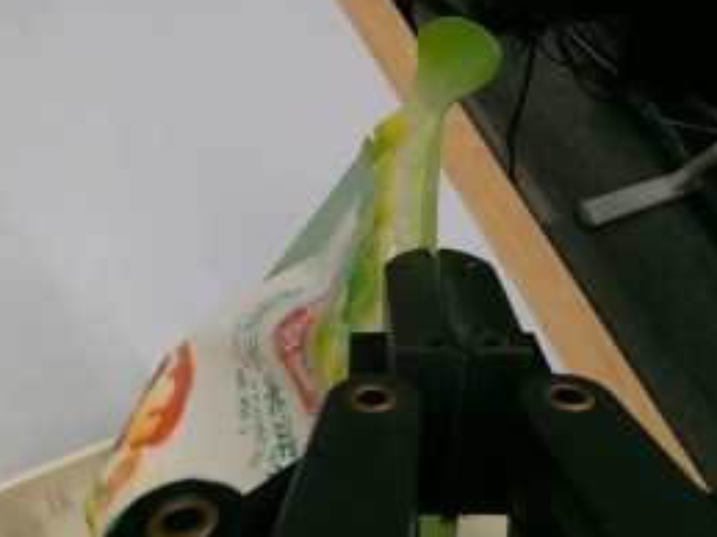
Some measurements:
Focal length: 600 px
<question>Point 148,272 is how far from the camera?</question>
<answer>35 cm</answer>
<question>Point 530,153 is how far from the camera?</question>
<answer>154 cm</answer>
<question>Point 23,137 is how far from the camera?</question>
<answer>35 cm</answer>
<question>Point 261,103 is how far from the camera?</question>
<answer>43 cm</answer>
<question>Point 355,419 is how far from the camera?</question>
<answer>7 cm</answer>
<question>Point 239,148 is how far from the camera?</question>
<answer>40 cm</answer>
